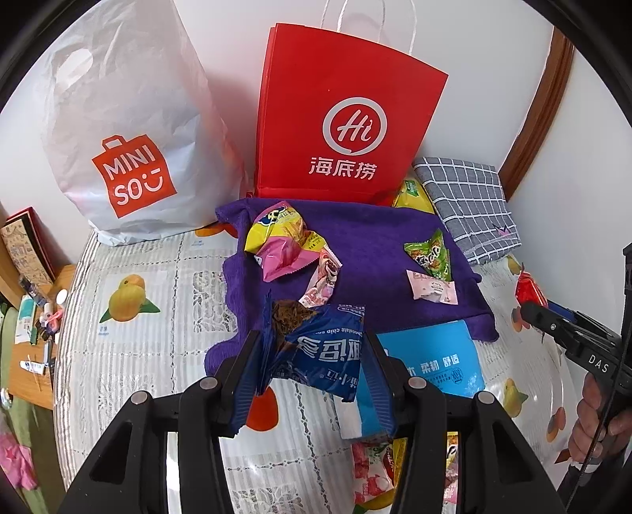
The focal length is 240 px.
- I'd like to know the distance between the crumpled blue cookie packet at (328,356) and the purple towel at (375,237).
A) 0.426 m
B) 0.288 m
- B)
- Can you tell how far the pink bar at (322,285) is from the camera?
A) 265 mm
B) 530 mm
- A)
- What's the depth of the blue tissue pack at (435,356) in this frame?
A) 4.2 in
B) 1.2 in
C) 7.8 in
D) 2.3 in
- C)
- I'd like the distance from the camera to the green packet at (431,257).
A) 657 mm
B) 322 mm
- B)
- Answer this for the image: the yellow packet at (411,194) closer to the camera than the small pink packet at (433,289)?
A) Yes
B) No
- B)
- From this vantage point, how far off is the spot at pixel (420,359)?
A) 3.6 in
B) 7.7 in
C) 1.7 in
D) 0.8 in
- B)
